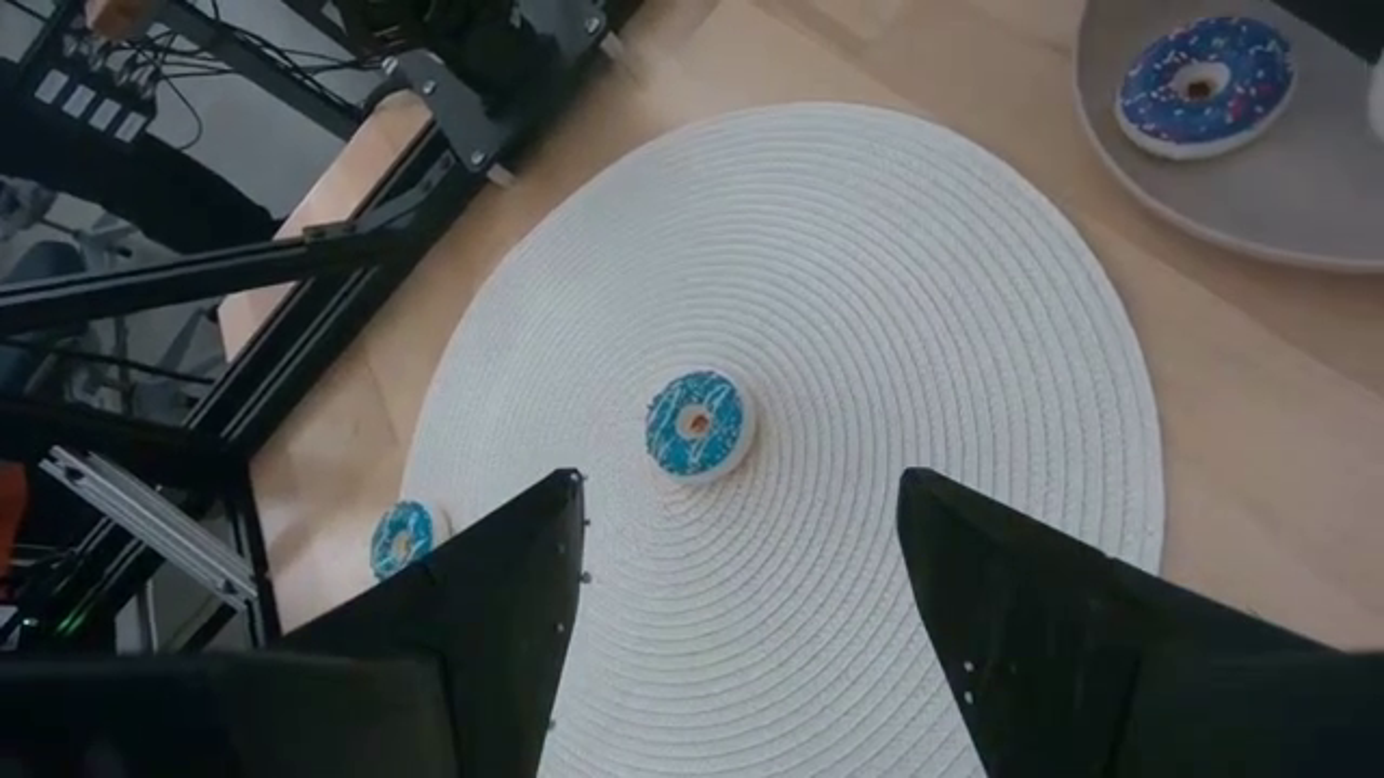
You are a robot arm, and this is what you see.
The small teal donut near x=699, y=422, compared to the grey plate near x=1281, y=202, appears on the left side in the image.
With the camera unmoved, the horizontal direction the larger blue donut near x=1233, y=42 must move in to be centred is left.
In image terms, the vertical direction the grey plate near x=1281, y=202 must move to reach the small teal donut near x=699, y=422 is down.
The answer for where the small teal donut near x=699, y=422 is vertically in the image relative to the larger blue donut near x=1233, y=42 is down.
